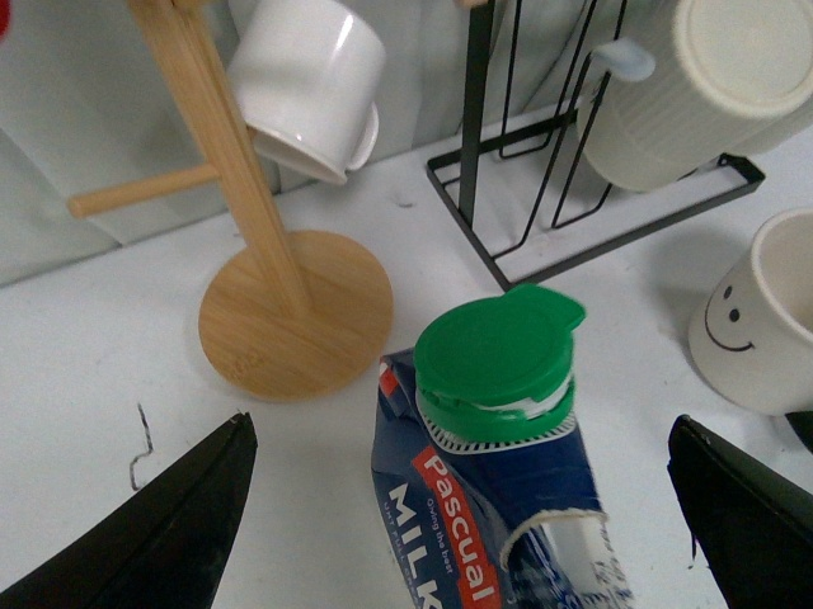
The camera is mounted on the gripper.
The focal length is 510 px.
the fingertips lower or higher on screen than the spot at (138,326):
lower
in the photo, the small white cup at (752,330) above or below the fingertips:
above
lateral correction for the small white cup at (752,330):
right
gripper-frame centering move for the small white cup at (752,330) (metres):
0.166 to the right, 0.066 down
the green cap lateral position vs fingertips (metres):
0.008 to the right
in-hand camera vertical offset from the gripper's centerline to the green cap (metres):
0.016 up
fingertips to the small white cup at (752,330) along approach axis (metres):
0.138
